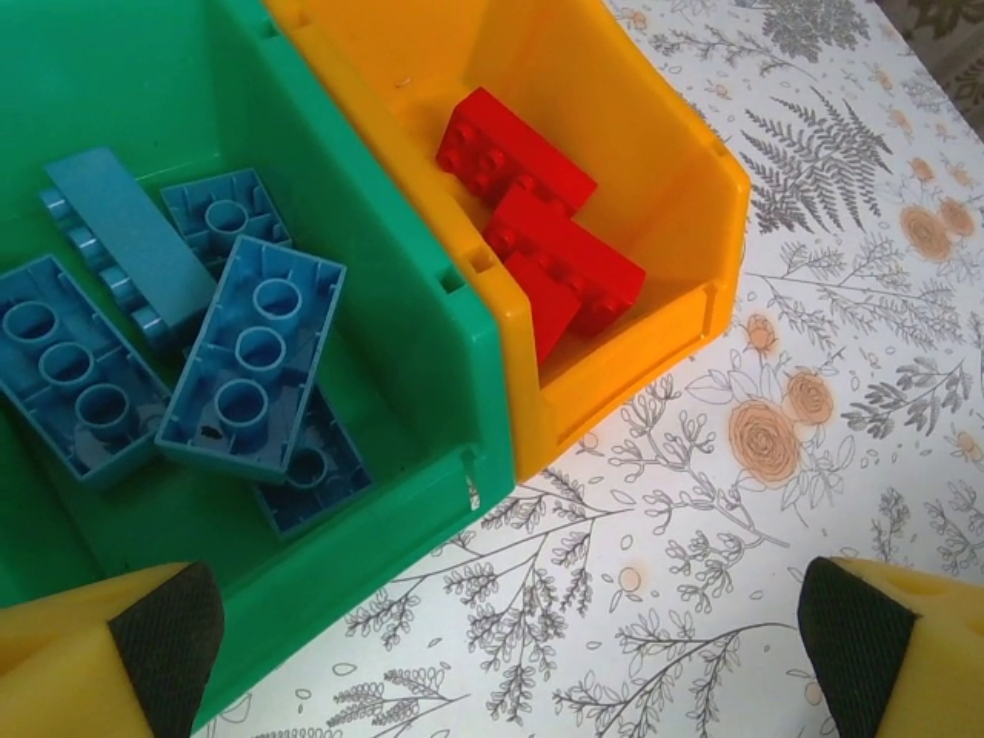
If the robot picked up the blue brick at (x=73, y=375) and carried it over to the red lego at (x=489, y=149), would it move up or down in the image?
Up
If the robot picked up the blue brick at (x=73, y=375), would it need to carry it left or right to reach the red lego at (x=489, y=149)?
Right
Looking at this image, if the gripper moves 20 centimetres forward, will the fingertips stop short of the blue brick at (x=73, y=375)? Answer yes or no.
No
